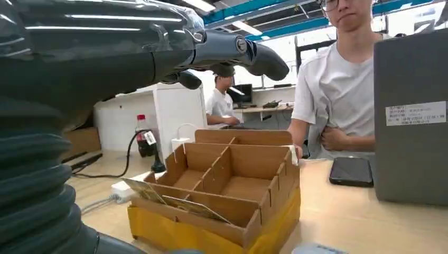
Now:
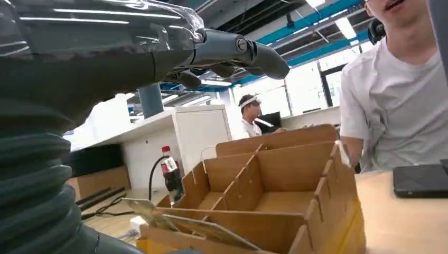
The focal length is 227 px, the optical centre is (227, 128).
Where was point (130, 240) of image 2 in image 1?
[112, 203]
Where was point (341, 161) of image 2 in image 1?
[291, 162]
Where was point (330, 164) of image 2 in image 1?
[283, 166]
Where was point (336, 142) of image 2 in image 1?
[290, 147]
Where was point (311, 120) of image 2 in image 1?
[280, 96]
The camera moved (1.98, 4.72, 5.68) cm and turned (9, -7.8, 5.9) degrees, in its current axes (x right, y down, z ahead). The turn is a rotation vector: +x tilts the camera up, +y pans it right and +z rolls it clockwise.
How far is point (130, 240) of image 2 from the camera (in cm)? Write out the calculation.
Same point in image 1: (112, 203)
Lens distortion: small
With the camera's turn undone = (112, 203) rotated by (-9, 7.8, -5.9) degrees = (152, 250)
Disparity in x = 152 − 130 = 22 px
Pixels from centre = 152 − 227 = -75 px
Depth = (focal length × move right − pixels from centre × move ahead) / disparity = (227 × 1.98 − (-75) × 5.68) / 22 = (449.46 − (-426)) / 22 = 875.46 / 22 = 39.8 cm
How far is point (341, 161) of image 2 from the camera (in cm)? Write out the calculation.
Same point in image 1: (291, 162)
Lens distortion: small
With the camera's turn undone = (291, 162) rotated by (-9, 7.8, -5.9) degrees = (334, 193)
Disparity in y = 193 − 161 = 32 px
Pixels from centre = 193 − 128 = 65 px
Depth = (focal length × move down − pixels from centre × move ahead) / disparity = (227 × 4.72 − 65 × 5.68) / 32 = (1071.44 − 369.2) / 32 = 702.24 / 32 = 21.9 cm
